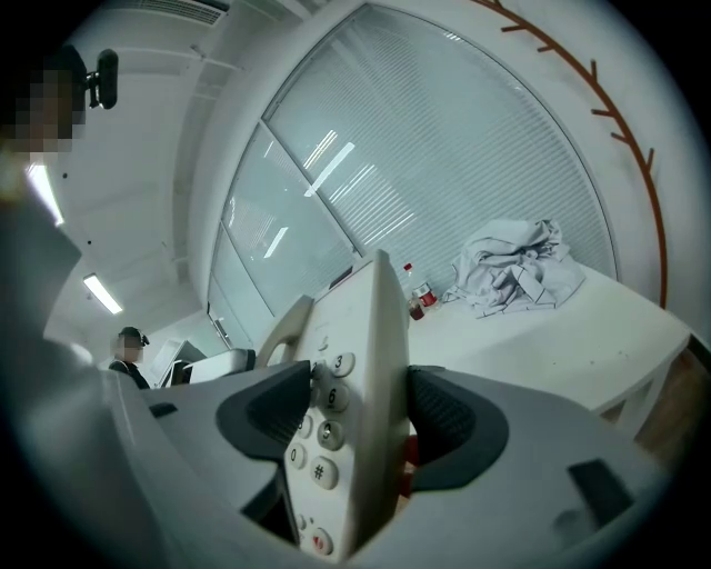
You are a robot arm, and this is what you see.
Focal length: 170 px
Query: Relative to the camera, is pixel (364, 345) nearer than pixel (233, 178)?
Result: Yes
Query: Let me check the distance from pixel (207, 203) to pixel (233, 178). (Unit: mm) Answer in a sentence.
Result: The estimated distance from pixel (233, 178) to pixel (207, 203) is 817 millimeters.
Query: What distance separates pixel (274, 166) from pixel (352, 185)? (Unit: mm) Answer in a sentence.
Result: distance from pixel (274, 166) to pixel (352, 185) is roughly 601 millimeters
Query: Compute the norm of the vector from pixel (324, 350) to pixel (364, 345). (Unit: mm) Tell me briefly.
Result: Straight-line distance, pixel (324, 350) to pixel (364, 345): 35 millimeters.
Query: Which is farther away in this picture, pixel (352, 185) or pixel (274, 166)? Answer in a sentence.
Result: Of pixel (352, 185) and pixel (274, 166), the one sitting further away is pixel (274, 166).
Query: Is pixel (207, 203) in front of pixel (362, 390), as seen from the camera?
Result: No
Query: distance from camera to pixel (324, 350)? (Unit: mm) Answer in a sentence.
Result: Pixel (324, 350) sits 102 millimeters from the camera.
